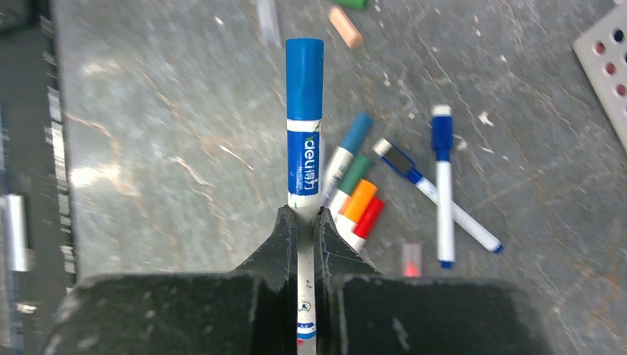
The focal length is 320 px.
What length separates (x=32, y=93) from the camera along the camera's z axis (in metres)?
0.29

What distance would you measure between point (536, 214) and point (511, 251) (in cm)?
3.0

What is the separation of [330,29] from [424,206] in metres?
0.16

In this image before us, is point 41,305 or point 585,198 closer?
point 585,198

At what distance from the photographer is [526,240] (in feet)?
0.72

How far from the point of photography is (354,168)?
234 millimetres

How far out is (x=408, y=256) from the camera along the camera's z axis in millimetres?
231

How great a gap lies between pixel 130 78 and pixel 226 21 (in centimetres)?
9.9

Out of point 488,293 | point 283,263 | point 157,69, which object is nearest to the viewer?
point 488,293

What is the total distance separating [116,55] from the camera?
28.5cm

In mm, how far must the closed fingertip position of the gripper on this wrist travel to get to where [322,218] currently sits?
25

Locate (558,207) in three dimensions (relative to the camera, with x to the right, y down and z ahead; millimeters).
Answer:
(170, 20, 218)

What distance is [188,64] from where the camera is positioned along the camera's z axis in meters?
0.27

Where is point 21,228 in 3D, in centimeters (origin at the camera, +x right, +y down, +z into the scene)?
(-26.5, 4.6, 28.9)

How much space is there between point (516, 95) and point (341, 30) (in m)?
0.14

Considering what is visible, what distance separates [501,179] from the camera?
225mm

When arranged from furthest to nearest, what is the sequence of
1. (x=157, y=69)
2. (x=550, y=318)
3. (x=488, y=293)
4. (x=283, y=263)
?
1. (x=157, y=69)
2. (x=550, y=318)
3. (x=283, y=263)
4. (x=488, y=293)

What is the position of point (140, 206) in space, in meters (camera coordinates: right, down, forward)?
(-0.146, 0.024, 0.271)

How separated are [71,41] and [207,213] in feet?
0.69

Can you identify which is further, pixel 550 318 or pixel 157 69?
pixel 157 69

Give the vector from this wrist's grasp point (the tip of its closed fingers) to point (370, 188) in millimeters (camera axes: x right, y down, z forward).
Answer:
(43, -9, 80)

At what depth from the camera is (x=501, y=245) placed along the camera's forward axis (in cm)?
21.7

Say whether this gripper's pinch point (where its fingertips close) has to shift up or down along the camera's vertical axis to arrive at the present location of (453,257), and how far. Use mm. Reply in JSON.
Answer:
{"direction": "down", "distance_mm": 38}

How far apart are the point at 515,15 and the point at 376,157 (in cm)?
14.4

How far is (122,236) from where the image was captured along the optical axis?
10.70 inches

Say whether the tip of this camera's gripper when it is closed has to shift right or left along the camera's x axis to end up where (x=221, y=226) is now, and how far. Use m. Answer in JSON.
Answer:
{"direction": "left", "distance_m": 0.071}
